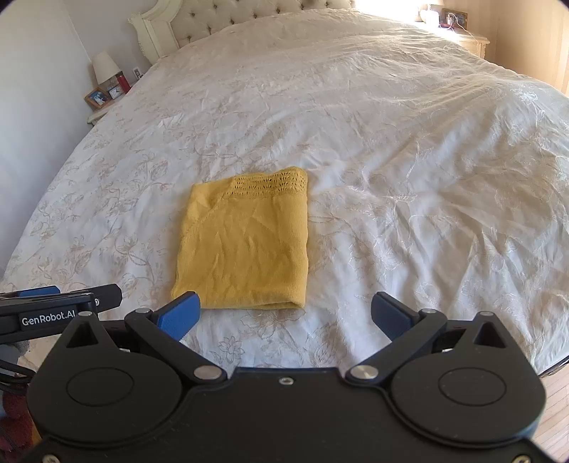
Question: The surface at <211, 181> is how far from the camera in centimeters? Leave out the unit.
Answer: 50.4

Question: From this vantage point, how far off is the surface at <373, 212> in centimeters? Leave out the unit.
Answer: 37.0

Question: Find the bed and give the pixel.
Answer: <391, 142>

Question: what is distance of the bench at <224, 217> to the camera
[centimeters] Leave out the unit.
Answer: bench not visible

